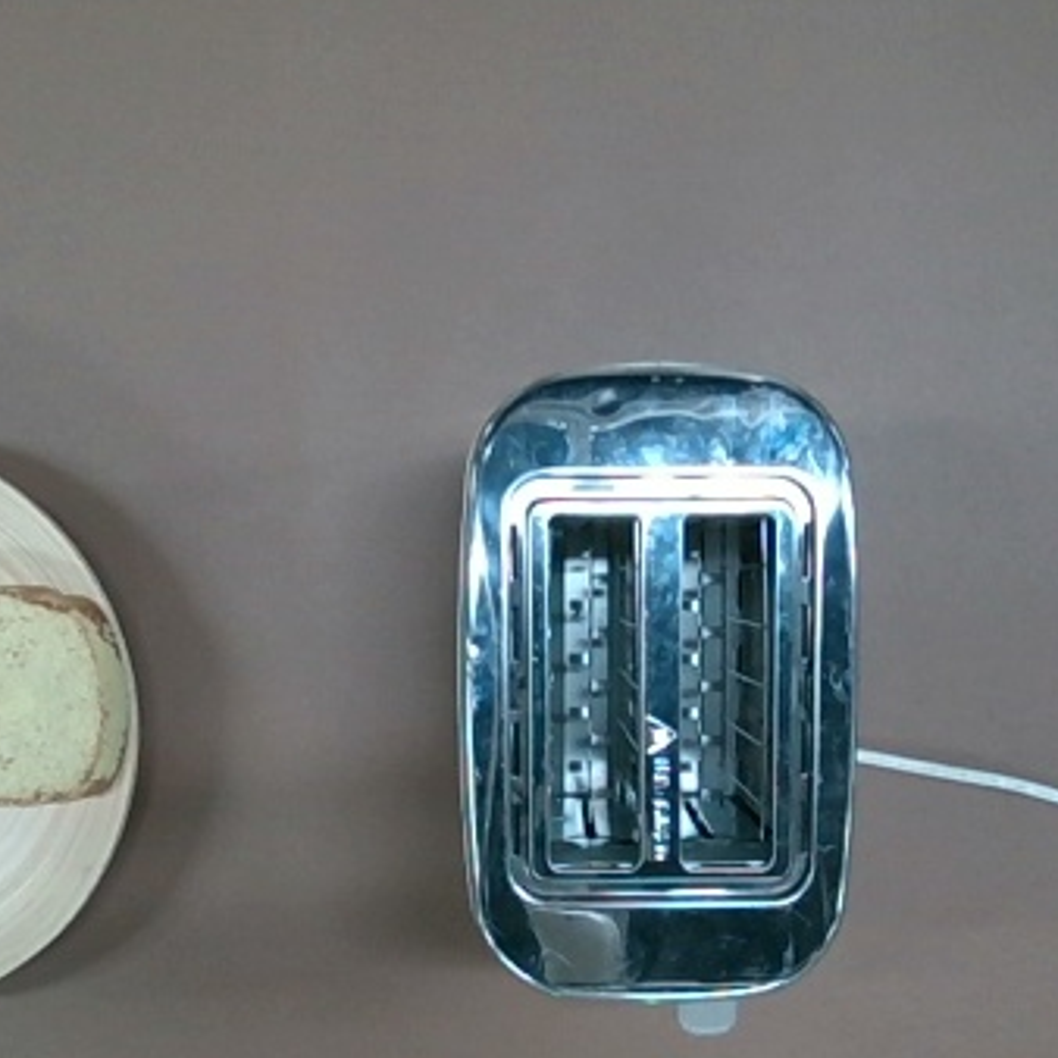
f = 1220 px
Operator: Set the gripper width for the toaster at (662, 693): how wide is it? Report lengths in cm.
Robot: 15.4
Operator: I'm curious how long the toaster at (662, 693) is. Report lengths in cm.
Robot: 25.0
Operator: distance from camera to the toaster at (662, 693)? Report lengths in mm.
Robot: 475
